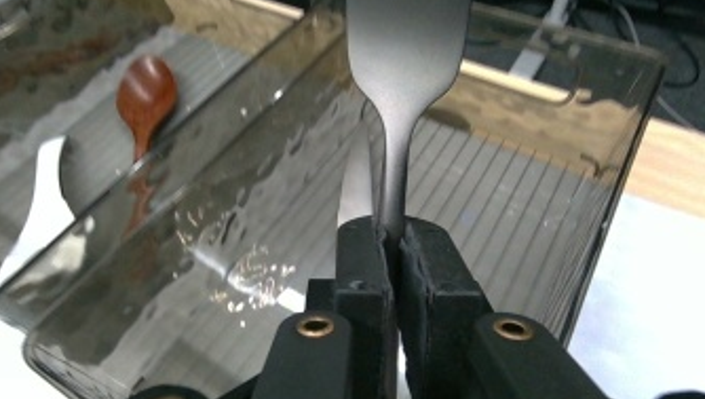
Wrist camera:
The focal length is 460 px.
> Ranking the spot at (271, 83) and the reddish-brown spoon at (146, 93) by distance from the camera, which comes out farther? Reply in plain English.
Between the spot at (271, 83) and the reddish-brown spoon at (146, 93), the more distant from the lens is the reddish-brown spoon at (146, 93).
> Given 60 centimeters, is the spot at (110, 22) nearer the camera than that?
yes
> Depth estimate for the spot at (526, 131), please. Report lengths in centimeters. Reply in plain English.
The spot at (526, 131) appears at a camera distance of 28.7 centimeters.
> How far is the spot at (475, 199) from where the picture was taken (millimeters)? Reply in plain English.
The estimated depth of the spot at (475, 199) from the camera is 268 millimeters.
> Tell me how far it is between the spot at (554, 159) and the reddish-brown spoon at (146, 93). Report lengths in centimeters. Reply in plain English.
As the crow flies, the spot at (554, 159) to the reddish-brown spoon at (146, 93) is 26.9 centimeters.
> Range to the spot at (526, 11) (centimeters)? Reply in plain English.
The spot at (526, 11) lies at roughly 151.5 centimeters from the camera.
